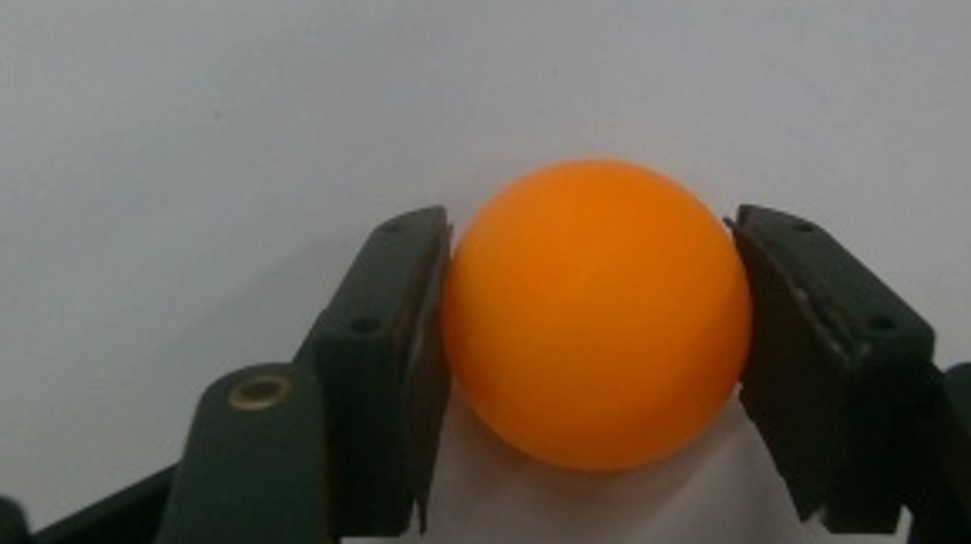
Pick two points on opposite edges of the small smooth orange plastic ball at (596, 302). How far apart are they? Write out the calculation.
Physical span ~ 3.5 cm
Endpoints: (596, 162), (596, 468)
Span in pixels = 468 - 162 = 306 px
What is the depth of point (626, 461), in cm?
8.0
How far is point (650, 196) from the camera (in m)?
0.083
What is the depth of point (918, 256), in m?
0.127
